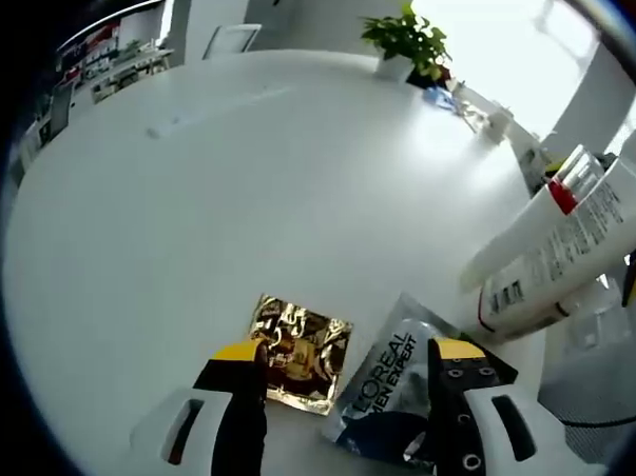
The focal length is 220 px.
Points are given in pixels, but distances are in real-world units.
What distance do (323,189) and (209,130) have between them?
180 millimetres

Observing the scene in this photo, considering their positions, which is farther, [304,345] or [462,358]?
[304,345]

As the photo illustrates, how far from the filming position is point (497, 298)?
0.358ft

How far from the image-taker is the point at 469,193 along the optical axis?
0.274 m

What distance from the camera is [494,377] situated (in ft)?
0.178

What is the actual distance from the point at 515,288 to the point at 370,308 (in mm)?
102

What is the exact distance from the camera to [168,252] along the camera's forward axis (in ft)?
0.469

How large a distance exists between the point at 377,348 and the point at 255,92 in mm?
435

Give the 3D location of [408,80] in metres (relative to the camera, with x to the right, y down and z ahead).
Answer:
(0.396, -0.737, 0.779)

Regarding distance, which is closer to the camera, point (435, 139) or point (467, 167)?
point (467, 167)

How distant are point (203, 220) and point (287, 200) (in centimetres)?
7.5

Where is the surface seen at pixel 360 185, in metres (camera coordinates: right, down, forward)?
(0.043, -0.054, 0.222)

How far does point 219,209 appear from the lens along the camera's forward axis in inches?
6.87

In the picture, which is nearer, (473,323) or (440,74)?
(473,323)

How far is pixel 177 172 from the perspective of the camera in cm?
19.1

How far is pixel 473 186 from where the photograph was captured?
0.290m

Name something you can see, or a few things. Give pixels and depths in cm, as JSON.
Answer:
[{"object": "dark sachet", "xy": [386, 394], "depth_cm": 11.1}]

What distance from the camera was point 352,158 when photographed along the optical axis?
9.85 inches
